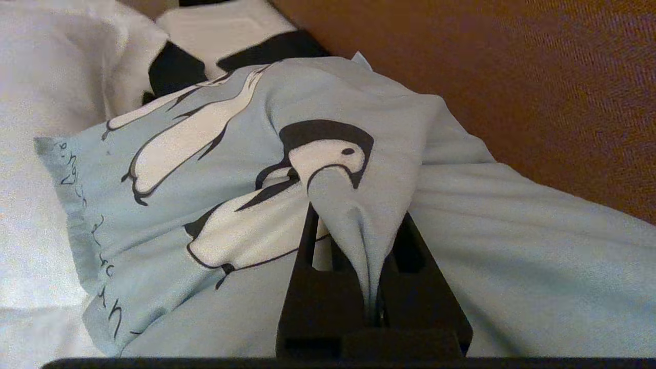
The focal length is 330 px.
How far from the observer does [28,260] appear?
17.76 inches

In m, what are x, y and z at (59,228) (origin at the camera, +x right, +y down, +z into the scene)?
(-0.392, 0.060, 0.479)

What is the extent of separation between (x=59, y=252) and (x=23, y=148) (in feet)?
0.60

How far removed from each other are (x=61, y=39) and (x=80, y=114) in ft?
0.81

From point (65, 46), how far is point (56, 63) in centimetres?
9.0

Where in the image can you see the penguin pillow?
(246,169)

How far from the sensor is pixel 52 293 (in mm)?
461

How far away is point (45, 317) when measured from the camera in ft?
1.50

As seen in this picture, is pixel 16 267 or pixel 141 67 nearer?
pixel 16 267

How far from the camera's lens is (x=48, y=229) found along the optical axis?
47.2cm

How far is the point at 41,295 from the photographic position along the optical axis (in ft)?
1.50

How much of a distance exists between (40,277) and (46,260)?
0.078 feet

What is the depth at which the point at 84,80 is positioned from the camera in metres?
0.70

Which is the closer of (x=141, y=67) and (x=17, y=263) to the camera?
(x=17, y=263)

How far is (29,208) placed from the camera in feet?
1.54

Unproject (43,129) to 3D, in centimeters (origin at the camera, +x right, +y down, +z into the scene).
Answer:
(-47.7, -9.7, 55.0)

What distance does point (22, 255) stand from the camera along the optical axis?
44.9cm
